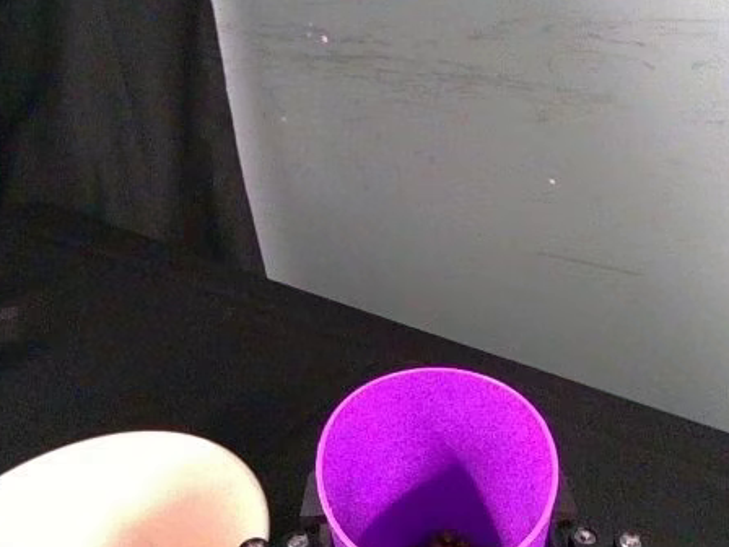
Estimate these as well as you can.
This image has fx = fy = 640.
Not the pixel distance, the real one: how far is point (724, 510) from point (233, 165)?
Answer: About 711 mm apart.
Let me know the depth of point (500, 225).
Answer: Around 768 mm.
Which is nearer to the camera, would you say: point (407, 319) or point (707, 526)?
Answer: Pretty sure it's point (707, 526).
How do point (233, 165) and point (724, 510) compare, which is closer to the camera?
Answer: Point (724, 510) is nearer the lens.
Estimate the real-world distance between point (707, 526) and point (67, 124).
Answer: I get 843 mm.
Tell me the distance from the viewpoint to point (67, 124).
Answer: Looks like 853 mm.
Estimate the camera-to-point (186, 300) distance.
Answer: Close to 575 mm.
